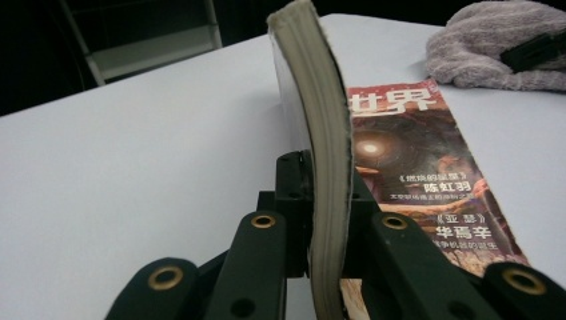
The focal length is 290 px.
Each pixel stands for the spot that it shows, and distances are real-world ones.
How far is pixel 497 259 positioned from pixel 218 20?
6.949 feet

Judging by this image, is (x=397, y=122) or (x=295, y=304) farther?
(x=397, y=122)

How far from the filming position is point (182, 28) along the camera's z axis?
1773mm

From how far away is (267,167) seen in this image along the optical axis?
8.69 inches

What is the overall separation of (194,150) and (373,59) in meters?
0.27

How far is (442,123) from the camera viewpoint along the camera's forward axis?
23.5 centimetres

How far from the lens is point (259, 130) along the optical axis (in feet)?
0.86

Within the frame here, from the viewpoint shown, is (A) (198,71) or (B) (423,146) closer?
(B) (423,146)

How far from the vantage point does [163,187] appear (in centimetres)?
21.1

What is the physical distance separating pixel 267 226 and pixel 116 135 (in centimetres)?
25.9

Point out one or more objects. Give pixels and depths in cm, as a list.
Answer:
- pages (327, 166): 6.1 cm

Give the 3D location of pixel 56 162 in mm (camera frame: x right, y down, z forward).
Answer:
(-195, 1, 247)

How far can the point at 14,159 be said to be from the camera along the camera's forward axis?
0.840 feet

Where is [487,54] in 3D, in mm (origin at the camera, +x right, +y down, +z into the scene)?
(220, -115, 309)

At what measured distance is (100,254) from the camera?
16.8cm

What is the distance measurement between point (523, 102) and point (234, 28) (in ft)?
6.86

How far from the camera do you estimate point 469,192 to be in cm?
17.5

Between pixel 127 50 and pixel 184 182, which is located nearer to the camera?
pixel 184 182
